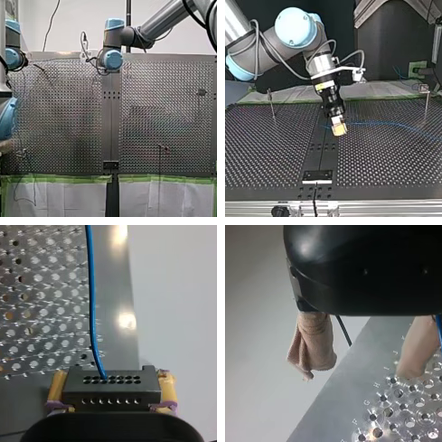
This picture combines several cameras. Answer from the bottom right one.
Need depth of point (x=324, y=394) from the camera.
Options: 17.6 centimeters | 11.6 centimeters | 40.6 centimeters | 26.7 centimeters
26.7 centimeters

Report the depth value at point (x=422, y=413).
Options: 11.0 centimeters | 22.6 centimeters | 5.3 centimeters | 46.6 centimeters
22.6 centimeters

I want to know how far point (x=387, y=395) is from the camera.
Options: 11.5 centimeters | 24.6 centimeters
24.6 centimeters

Point (x=390, y=370) is how far from the camera?
Options: 26.2 centimeters | 13.2 centimeters
26.2 centimeters

please estimate depth for point (x=261, y=345)
Options: 131.2 centimeters | 60.3 centimeters
131.2 centimeters

Can you tell how far point (x=276, y=246) is from the camera?
Options: 25.1 centimeters | 94.1 centimeters | 182.1 centimeters | 48.6 centimeters
182.1 centimeters

If you measured straight from point (x=390, y=370) to point (x=276, y=246) with a ruler, what would you get?
Options: 61.2 centimeters | 102.6 centimeters | 171.9 centimeters
171.9 centimeters

